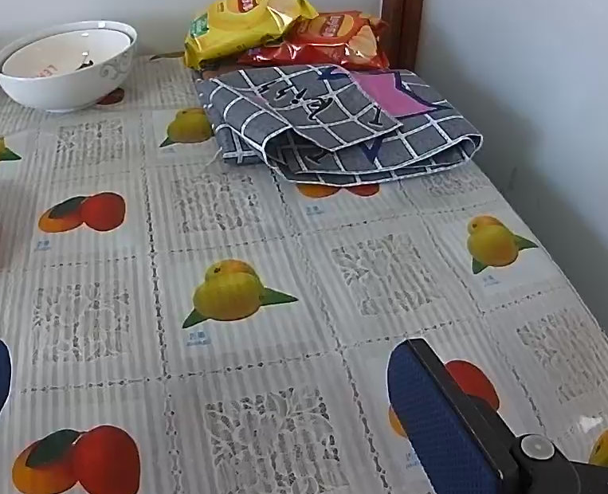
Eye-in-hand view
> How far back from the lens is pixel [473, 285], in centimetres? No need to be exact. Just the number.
40
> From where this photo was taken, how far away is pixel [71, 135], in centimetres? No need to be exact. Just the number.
50
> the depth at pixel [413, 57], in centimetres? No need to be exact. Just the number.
80
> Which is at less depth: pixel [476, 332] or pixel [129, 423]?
pixel [129, 423]
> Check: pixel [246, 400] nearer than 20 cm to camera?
nope
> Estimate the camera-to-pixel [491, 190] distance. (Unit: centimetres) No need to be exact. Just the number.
50
